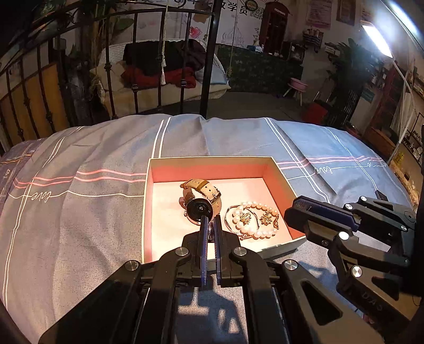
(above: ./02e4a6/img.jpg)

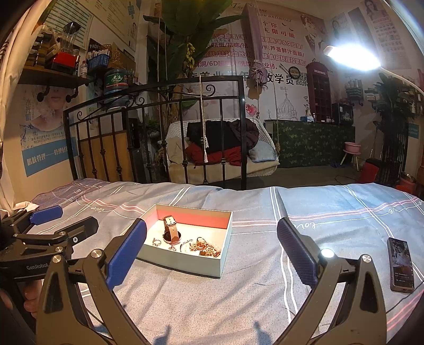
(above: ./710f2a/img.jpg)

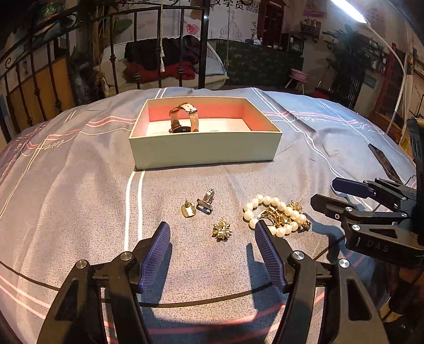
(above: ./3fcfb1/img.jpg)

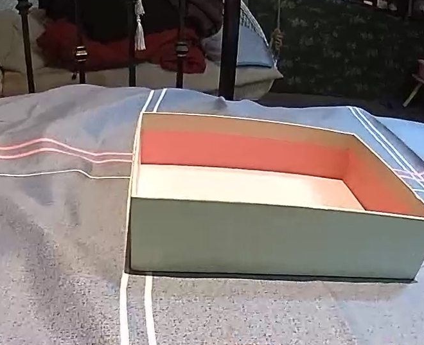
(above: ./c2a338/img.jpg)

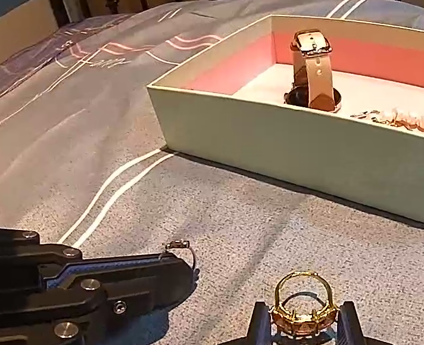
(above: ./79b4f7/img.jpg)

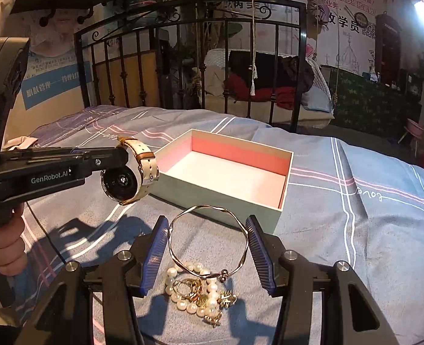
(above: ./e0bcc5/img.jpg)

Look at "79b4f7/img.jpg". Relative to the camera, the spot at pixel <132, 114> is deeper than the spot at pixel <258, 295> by 15 cm.
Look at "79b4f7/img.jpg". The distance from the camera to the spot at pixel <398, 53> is 24 cm.
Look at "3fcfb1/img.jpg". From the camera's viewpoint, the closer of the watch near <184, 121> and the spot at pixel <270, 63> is the watch near <184, 121>.
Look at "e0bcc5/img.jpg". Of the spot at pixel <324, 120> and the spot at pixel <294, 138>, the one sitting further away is the spot at pixel <324, 120>.
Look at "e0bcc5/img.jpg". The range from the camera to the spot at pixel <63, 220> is 19 cm.
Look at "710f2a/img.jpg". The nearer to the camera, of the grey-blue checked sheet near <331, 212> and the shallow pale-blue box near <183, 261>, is the shallow pale-blue box.
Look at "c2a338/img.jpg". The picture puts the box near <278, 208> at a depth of 21 cm.
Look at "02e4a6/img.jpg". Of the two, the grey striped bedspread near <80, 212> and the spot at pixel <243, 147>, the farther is the spot at pixel <243, 147>.
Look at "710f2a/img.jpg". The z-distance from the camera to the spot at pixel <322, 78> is 218 cm.
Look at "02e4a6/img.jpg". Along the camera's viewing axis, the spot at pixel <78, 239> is 15 cm out.
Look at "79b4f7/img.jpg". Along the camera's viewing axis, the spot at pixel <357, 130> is 15 cm out.
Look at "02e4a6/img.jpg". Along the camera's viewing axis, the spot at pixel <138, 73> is 95 cm out.
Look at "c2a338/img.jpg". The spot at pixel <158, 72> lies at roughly 135 cm from the camera.
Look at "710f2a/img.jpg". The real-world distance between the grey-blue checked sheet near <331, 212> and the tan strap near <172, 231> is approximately 40 cm.
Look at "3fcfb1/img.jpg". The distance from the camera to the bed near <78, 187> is 16 cm.
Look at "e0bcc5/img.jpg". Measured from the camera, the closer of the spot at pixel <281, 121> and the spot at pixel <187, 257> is the spot at pixel <187, 257>.
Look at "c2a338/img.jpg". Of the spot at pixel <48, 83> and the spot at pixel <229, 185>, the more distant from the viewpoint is the spot at pixel <48, 83>.
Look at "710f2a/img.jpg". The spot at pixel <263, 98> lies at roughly 242 cm from the camera.
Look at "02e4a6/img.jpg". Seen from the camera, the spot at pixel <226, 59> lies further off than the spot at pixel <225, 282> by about 170 cm.
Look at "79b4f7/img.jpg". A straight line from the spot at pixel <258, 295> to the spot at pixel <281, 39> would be 24 cm long.
